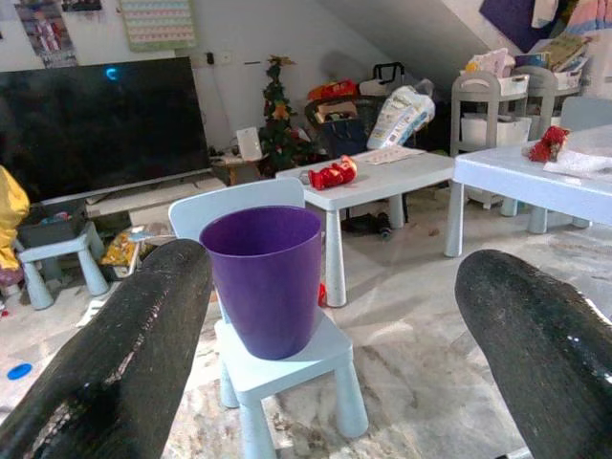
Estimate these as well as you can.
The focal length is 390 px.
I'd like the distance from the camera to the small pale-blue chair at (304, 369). roughly 86.8 cm
